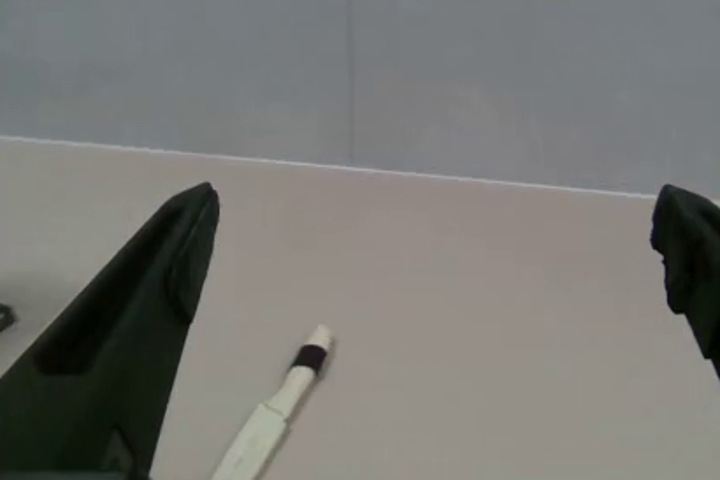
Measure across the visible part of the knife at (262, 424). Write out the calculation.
Physical size ≈ 2.8 cm
Edges: (249, 416), (285, 438)
Size in pixels = sqrt((285 - 249)^2 + (438 - 416)^2) = 42 px
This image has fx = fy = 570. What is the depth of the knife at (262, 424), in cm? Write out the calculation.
Distance = focal length * physical size / size in pixels = 570 * 2.8 / 42 = 38.0 cm
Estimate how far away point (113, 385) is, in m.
0.08
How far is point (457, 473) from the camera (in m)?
0.36
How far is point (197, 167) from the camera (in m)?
0.70
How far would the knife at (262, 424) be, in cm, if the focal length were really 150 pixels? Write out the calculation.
Distance = focal length * physical size / size in pixels = 150 * 2.8 / 42 = 10.0 cm
